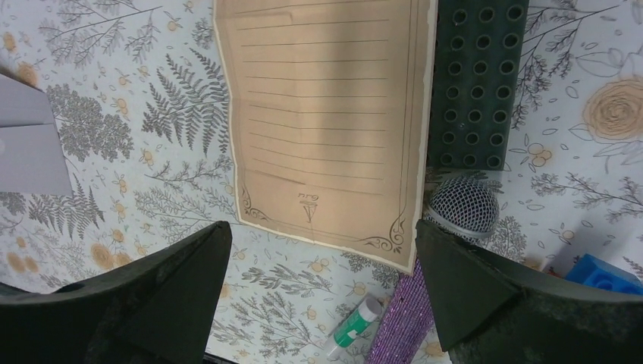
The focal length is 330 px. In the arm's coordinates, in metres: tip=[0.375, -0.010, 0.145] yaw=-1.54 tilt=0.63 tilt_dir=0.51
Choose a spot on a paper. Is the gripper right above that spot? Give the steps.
Paper: pixel (324, 58)
Going straight down, the gripper lands at: (369, 167)
Gap right in the image: about -0.032 m
Gap up in the image: about 0.076 m
Image right, in the arm's axes = (cos(yaw), sin(yaw)) = (cos(-1.54), sin(-1.54)) = (0.031, -1.000)
Image up, in the arm's axes = (-sin(yaw), cos(yaw)) = (1.000, 0.031)
Move = gap right * image right + gap up * image up = -0.032 * (0.031, -1.000) + 0.076 * (1.000, 0.031) = (0.075, 0.034) m
Target = tip + move = (0.375, -0.010) + (0.075, 0.034) = (0.450, 0.024) m
Distance to move = sqrt(0.075^2 + 0.034^2) = 0.082 m
Lined up (within 0.02 m)? 0.082 >= 0.02, so no
